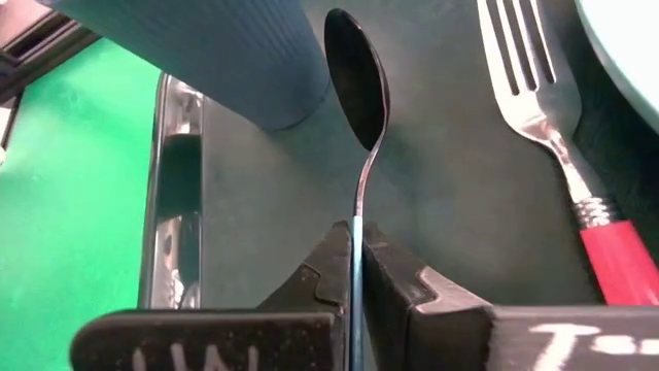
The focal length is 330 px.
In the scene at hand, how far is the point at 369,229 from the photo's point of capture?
9.7 cm

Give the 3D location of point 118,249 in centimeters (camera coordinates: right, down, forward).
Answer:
(-13.0, 4.1, 20.7)

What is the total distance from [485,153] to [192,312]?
0.123 meters

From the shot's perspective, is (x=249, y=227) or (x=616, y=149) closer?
(x=616, y=149)

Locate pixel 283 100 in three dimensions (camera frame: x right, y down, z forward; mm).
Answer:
(-21, -39, 157)

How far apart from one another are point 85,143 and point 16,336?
141mm

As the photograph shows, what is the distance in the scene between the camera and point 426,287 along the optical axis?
64 mm

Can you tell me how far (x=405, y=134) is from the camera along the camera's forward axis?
146 mm

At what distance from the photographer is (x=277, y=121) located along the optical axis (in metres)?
0.169

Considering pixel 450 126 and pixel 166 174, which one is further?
pixel 166 174

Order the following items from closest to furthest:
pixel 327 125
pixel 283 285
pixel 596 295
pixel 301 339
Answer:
pixel 301 339 → pixel 283 285 → pixel 596 295 → pixel 327 125

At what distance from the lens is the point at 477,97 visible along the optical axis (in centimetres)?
13.7

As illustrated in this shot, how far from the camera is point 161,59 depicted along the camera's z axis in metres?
0.118

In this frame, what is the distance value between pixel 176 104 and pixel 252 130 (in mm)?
63

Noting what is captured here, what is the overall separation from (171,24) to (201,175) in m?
0.102

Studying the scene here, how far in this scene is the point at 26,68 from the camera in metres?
0.344

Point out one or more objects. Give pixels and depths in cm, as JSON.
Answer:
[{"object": "plate", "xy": [628, 41], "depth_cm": 8.9}, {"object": "fork", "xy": [564, 162], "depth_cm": 11.4}, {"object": "tray", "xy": [452, 186], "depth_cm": 13.1}, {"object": "cup", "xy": [206, 52], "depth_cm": 11.9}]

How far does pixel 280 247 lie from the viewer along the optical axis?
0.512 ft
